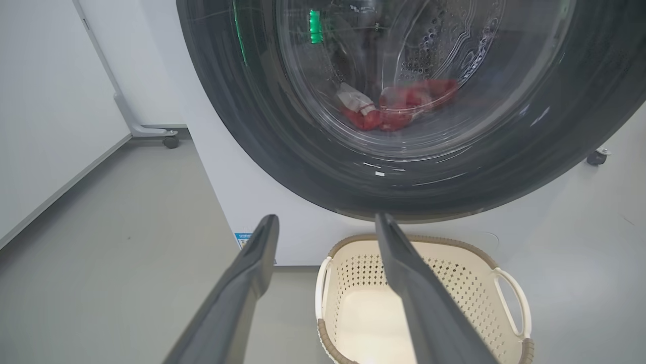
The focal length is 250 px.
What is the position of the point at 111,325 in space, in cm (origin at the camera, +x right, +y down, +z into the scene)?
(-35.2, 22.1, 39.1)

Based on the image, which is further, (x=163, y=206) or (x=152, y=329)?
(x=163, y=206)

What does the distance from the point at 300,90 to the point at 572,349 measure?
0.70 metres

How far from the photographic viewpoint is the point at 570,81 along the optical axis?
9.87 inches

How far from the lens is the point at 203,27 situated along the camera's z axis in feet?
0.77

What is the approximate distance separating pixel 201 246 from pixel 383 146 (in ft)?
1.39

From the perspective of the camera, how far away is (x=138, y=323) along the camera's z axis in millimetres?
401

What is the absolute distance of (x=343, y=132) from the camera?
0.36 meters

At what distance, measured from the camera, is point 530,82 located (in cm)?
28.1

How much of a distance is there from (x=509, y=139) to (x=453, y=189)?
87 millimetres

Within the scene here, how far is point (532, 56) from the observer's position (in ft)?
0.90

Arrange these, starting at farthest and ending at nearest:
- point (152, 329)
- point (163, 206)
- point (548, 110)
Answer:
point (163, 206)
point (152, 329)
point (548, 110)

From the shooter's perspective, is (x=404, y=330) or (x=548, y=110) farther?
(x=404, y=330)

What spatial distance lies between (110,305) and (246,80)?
1.479 ft

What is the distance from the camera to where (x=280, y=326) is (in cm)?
42.8

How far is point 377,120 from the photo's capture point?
0.36 metres

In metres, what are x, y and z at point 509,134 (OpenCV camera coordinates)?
(0.227, -0.072, 0.295)

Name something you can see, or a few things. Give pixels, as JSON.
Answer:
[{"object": "washing machine", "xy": [237, 201]}, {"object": "basket", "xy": [453, 257]}, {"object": "wheeled stand leg", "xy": [151, 132]}]
